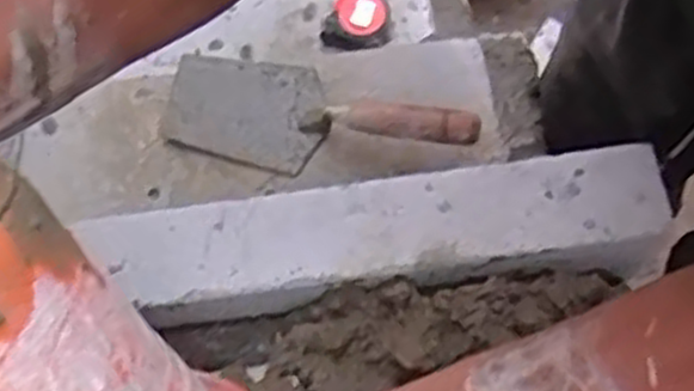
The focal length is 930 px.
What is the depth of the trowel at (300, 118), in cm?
87.0
